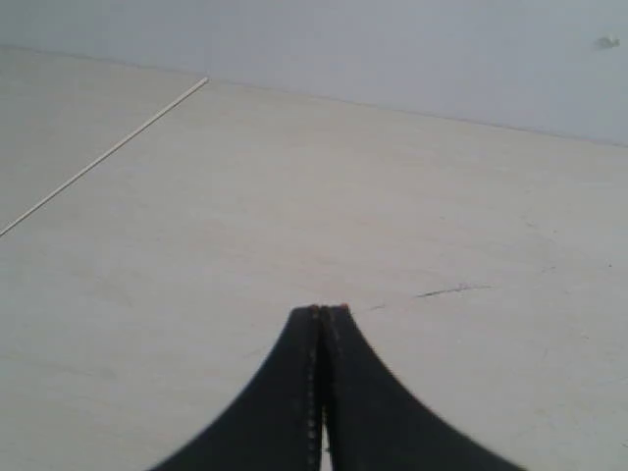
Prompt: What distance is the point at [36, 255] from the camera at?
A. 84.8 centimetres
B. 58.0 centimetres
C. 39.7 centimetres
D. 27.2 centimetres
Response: C

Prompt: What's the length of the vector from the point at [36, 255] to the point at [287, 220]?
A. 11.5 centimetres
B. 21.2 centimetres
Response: B

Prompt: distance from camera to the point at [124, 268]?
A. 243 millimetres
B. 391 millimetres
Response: B

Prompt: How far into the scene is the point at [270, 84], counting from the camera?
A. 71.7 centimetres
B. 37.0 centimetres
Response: A

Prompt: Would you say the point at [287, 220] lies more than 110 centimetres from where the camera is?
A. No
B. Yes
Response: A

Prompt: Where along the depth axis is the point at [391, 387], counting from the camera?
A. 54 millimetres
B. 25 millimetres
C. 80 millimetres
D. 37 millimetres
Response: C

